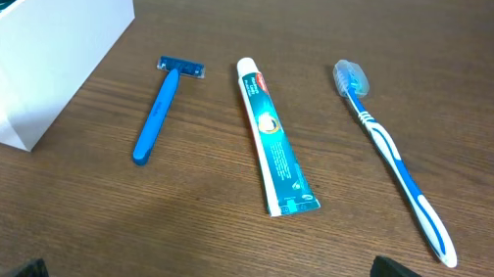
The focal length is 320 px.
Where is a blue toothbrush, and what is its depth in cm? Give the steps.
Position in the image: (350, 79)
Edges: (340, 61), (448, 266)
Size in the image = √((448 - 340)² + (266 - 61)²) = 232 px
Real size ≈ 18.9 cm
Depth = focal length · real size / size in the image = 320 · 18.9 / 232 = 26.1 cm
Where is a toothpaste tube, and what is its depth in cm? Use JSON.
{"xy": [291, 200], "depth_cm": 21.6}
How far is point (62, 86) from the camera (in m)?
0.249
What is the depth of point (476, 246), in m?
0.214
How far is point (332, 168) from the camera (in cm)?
24.4
